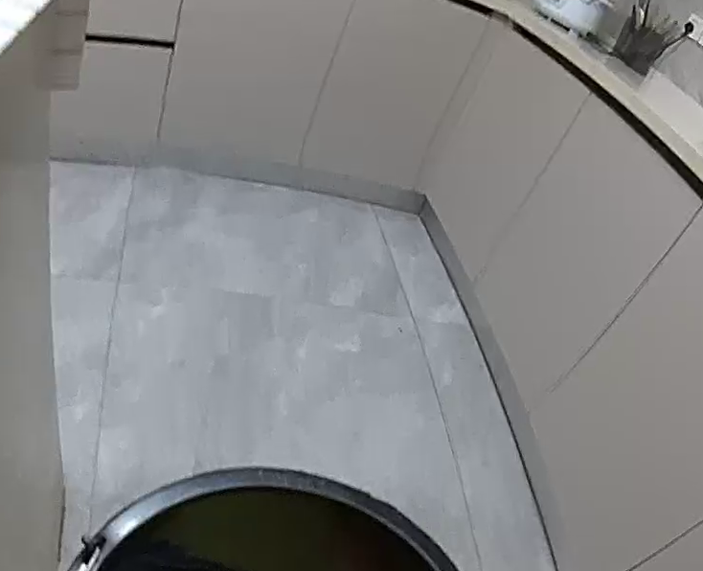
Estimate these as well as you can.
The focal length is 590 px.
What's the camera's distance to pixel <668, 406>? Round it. 38 in
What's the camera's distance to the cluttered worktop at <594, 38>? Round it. 69 in
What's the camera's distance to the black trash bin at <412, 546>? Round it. 12 in
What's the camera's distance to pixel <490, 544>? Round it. 45 in
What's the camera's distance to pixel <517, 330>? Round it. 57 in
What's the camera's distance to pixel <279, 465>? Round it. 44 in
